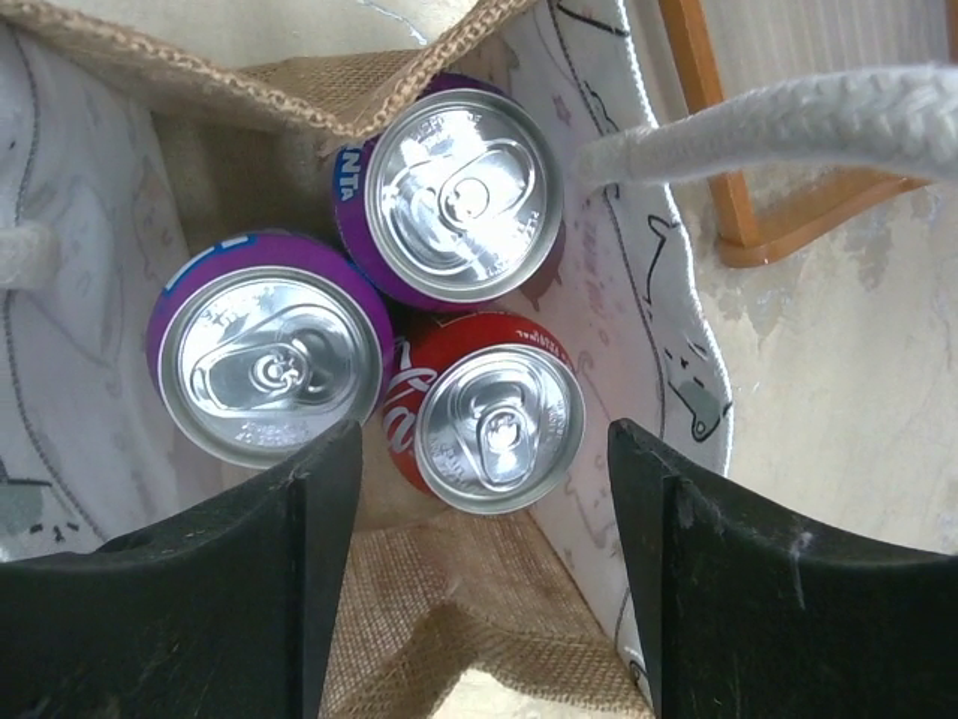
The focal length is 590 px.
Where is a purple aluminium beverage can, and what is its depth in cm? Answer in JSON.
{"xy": [271, 333], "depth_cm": 14.7}
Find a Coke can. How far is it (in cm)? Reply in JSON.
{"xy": [484, 408], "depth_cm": 17.1}
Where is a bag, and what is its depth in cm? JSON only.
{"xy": [517, 598], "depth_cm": 21.0}
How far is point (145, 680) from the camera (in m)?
0.061
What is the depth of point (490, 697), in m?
0.160
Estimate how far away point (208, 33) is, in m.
0.220
